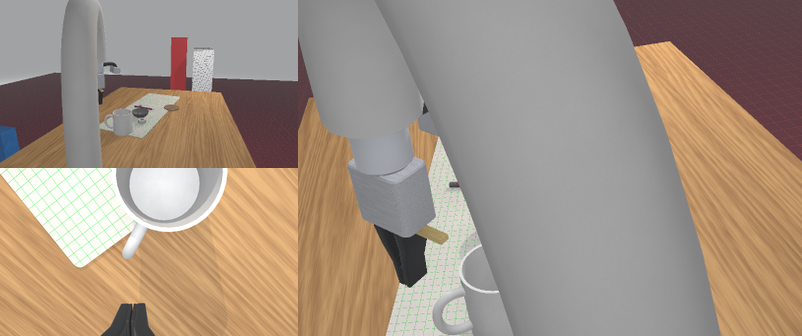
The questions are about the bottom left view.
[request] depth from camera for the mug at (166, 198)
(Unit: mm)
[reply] That's 234 mm.
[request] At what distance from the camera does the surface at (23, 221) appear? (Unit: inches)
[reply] The camera is 9.8 in from the surface at (23, 221).
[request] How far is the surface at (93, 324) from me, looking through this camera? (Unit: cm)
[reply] Roughly 27.3 cm.
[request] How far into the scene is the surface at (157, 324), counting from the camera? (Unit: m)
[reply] 0.271 m.
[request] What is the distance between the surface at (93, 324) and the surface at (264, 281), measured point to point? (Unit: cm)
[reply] approx 20.8 cm
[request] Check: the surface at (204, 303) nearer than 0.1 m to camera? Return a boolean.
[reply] False
